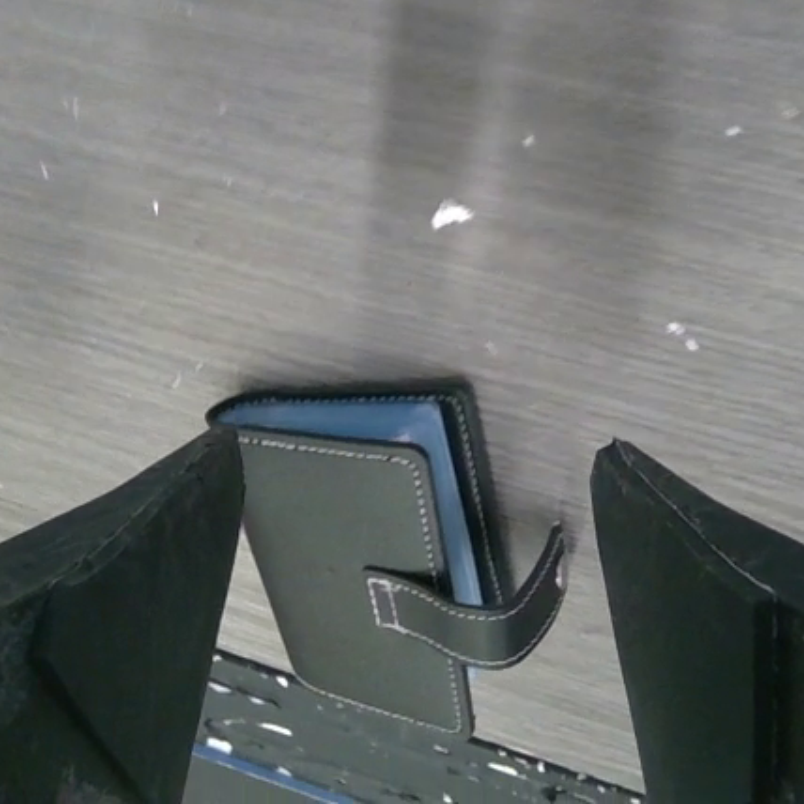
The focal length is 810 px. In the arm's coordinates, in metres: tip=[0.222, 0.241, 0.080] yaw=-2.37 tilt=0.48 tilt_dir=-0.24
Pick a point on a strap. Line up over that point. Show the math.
Strap: pixel (485, 635)
Going straight down, the gripper lands at: (494, 301)
Offset right in the image ≈ 0.010 m
Offset up in the image ≈ -0.078 m
Image right, in the arm's axes = (cos(yaw), sin(yaw)) = (cos(-2.37), sin(-2.37)) = (-0.717, -0.697)
Image up, in the arm's axes = (-sin(yaw), cos(yaw)) = (0.697, -0.717)
Move = offset right * image right + offset up * image up = 0.010 * (-0.717, -0.697) + (-0.078) * (0.697, -0.717) = (-0.062, 0.049) m
Target = tip + move = (0.222, 0.241) + (-0.062, 0.049) = (0.160, 0.290) m
Distance to move = sqrt((-0.062)^2 + 0.049^2) = 0.079 m
Lined up before moving (within 0.02 m)? 0.079 >= 0.02, so no
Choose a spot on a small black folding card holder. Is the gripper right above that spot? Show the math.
Small black folding card holder: pixel (402, 607)
Going straight down, the gripper lands at: (494, 301)
Offset right in the image ≈ -0.016 m
Offset up in the image ≈ -0.082 m
Image right, in the arm's axes = (cos(yaw), sin(yaw)) = (cos(-2.37), sin(-2.37)) = (-0.717, -0.697)
Image up, in the arm's axes = (-sin(yaw), cos(yaw)) = (0.697, -0.717)
Move = offset right * image right + offset up * image up = -0.016 * (-0.717, -0.697) + (-0.082) * (0.697, -0.717) = (-0.046, 0.070) m
Target = tip + move = (0.222, 0.241) + (-0.046, 0.070) = (0.176, 0.311) m
Distance to move = sqrt((-0.046)^2 + 0.070^2) = 0.084 m
Lined up (within 0.02 m)? 0.084 >= 0.02, so no
